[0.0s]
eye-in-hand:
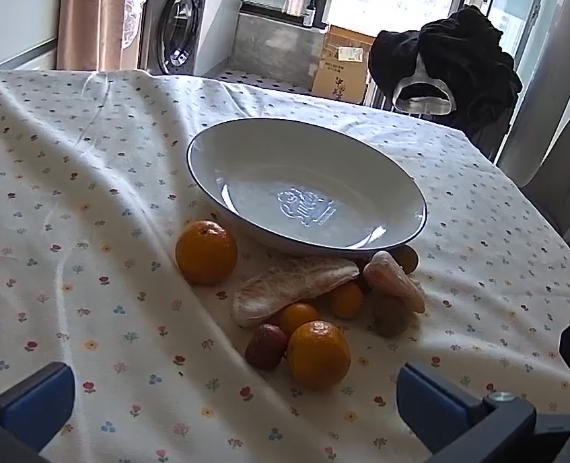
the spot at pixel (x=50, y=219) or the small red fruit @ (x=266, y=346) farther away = spot at pixel (x=50, y=219)
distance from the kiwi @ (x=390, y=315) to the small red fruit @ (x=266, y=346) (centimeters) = 10
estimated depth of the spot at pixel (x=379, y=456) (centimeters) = 26
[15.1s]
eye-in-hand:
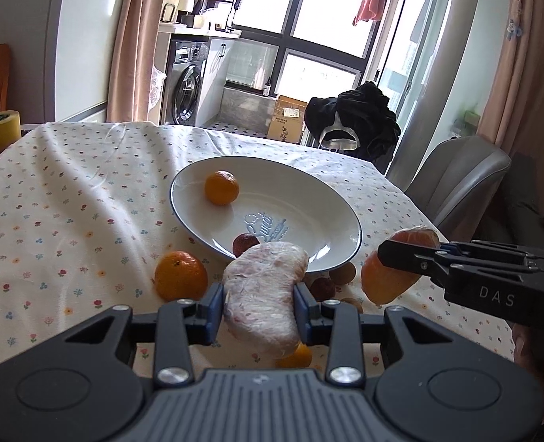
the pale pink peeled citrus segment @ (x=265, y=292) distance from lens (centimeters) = 13
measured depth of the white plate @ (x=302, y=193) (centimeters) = 38
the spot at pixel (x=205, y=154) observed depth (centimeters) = 46
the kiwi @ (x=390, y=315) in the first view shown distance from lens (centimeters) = 33
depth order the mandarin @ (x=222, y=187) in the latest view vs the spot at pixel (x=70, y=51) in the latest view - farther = spot at pixel (x=70, y=51) in the latest view
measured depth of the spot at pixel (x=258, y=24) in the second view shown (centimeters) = 241
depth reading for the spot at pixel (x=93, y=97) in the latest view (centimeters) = 92
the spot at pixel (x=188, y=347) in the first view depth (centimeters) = 29
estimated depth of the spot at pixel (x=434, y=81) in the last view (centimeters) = 110
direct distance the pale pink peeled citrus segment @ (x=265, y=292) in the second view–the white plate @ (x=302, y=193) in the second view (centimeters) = 26
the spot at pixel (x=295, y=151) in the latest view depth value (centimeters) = 57
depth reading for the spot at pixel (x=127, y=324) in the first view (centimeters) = 30
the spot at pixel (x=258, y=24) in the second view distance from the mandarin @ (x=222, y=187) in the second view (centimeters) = 281
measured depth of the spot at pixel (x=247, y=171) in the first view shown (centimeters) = 46
